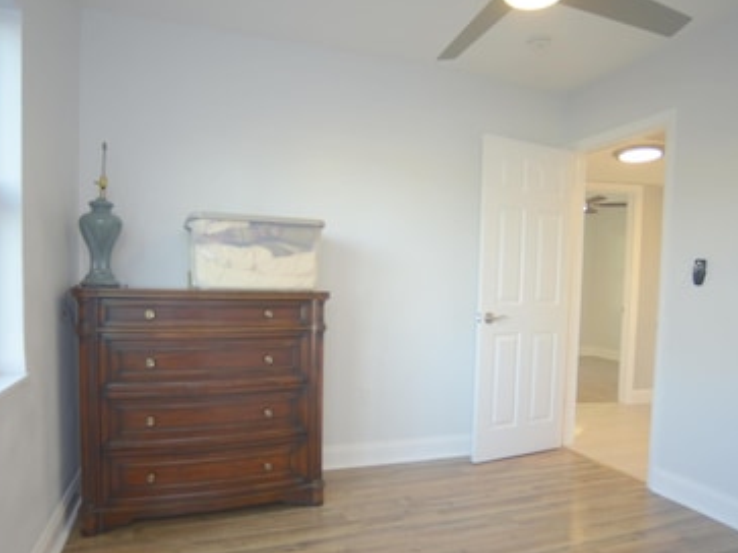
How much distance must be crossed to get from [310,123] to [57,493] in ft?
7.56

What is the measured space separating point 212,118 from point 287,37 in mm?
638

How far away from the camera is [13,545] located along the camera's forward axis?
5.16 feet

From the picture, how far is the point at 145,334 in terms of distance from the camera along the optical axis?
2.25 m

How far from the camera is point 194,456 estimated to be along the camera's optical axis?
231cm

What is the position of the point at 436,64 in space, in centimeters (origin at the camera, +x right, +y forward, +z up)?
(42, 327, 133)

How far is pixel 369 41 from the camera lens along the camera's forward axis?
2976 mm

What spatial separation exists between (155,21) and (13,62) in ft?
4.08

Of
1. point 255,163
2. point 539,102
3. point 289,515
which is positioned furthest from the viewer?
point 539,102

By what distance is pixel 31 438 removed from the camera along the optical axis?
179 cm

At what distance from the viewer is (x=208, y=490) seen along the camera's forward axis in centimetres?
232

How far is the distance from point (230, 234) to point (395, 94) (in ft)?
4.85

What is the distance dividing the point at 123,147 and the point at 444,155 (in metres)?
1.91

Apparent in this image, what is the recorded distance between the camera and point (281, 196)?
9.76 feet

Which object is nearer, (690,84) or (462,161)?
(690,84)

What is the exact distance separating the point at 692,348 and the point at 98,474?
3.06 meters

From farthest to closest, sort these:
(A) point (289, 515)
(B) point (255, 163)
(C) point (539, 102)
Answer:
(C) point (539, 102), (B) point (255, 163), (A) point (289, 515)

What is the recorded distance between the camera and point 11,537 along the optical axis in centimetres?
156

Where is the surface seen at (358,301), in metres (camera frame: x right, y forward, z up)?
(-0.07, 3.12, -0.17)

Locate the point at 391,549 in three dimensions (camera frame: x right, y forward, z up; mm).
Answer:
(97, 2112, -1211)

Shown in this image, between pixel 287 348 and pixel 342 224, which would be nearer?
pixel 287 348

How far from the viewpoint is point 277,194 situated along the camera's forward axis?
2969 millimetres

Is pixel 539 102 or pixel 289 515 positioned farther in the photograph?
pixel 539 102
